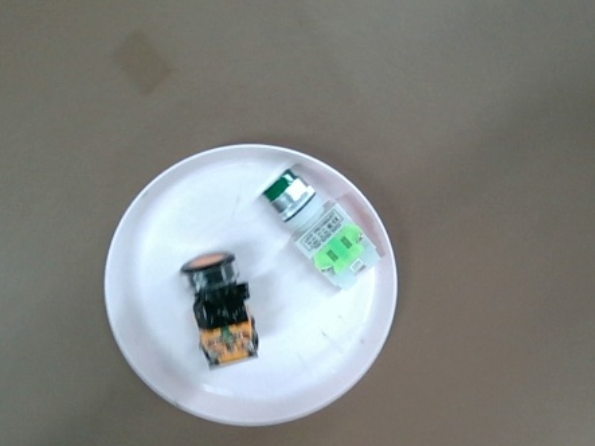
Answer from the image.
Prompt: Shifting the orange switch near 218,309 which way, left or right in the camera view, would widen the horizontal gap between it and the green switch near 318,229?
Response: Left.

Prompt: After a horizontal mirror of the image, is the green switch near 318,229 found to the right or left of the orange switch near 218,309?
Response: Left.

